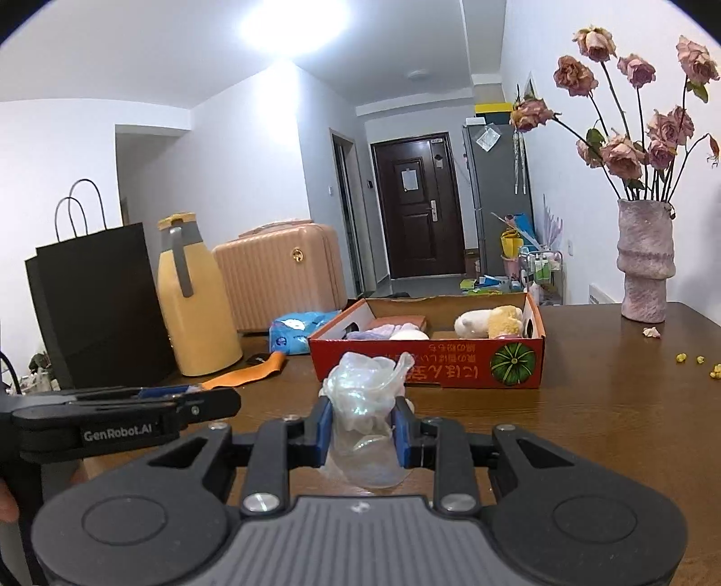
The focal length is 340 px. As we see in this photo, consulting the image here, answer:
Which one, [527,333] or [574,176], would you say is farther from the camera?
[574,176]

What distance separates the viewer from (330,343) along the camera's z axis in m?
0.47

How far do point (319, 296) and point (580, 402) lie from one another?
20.99 inches

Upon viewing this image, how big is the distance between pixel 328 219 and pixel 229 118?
155.8 centimetres

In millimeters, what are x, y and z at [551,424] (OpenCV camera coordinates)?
(205, 107, 312)

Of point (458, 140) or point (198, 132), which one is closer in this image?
point (198, 132)

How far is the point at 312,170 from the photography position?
292.4 cm

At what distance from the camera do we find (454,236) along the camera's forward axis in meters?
4.64

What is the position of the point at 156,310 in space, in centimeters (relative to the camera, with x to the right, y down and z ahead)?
(-42.9, -3.2, 60.3)

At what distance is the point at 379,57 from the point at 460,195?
7.678 ft

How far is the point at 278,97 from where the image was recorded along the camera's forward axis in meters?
2.57

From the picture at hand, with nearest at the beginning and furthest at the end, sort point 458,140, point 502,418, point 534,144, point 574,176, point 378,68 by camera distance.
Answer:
point 502,418 → point 574,176 → point 534,144 → point 378,68 → point 458,140

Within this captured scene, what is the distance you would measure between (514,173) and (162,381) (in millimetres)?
3094

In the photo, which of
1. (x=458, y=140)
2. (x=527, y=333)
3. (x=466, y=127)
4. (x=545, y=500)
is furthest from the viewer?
(x=458, y=140)

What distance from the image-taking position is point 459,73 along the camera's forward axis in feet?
10.08

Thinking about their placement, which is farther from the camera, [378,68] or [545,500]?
[378,68]

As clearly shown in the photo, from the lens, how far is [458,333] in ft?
1.82

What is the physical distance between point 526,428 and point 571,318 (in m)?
0.38

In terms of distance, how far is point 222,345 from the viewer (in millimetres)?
608

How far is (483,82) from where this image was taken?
110.74 inches

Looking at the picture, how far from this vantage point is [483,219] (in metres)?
2.86

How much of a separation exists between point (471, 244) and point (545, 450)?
16.134 ft

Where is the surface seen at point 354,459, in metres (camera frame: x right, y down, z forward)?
(-0.003, 0.054, 0.129)
